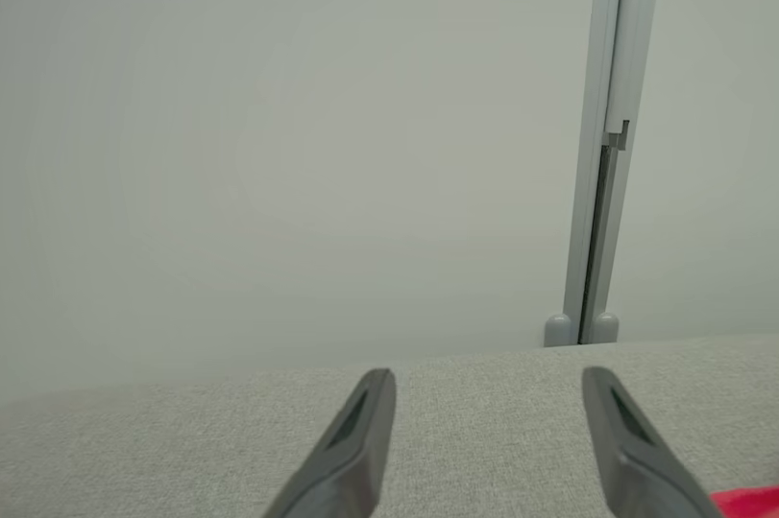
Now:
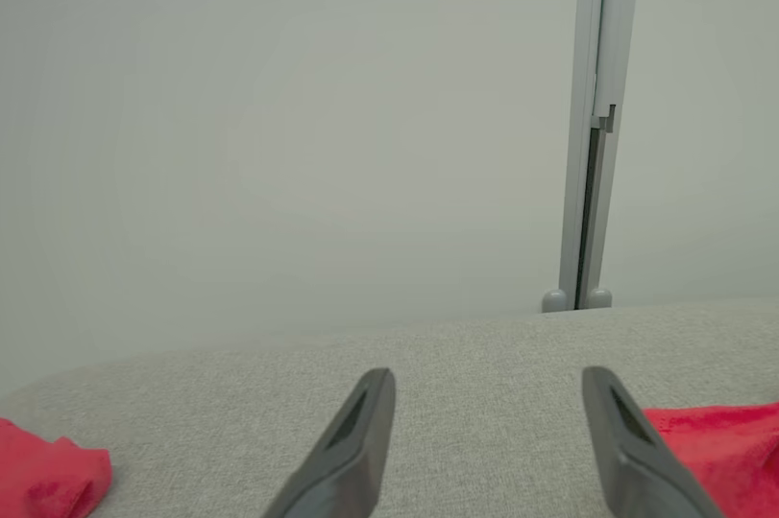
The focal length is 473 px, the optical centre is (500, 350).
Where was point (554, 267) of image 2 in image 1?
[558, 289]
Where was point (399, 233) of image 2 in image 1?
[393, 250]
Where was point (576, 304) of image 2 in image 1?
[581, 331]
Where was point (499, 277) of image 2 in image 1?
[500, 299]
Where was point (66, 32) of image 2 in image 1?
[34, 23]
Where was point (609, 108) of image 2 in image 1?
[622, 124]
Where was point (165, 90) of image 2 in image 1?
[141, 89]
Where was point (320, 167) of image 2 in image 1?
[310, 177]
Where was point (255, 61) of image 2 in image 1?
[242, 61]
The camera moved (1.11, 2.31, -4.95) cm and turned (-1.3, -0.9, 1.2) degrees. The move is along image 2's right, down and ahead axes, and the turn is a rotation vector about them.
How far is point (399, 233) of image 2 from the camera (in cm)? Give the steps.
Match in image 1: (393, 250)
Lens distortion: small
Without the rotation = (393, 250) rotated by (1.3, 0.9, -1.2) degrees = (398, 241)
Shift in y = 241 - 233 = 8 px, too small to triangulate
Depth by eye ~ 66.9 cm
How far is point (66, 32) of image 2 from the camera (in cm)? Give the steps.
Match in image 1: (34, 23)
Lens distortion: too large to triangulate
Depth by eye ~ 48.7 cm
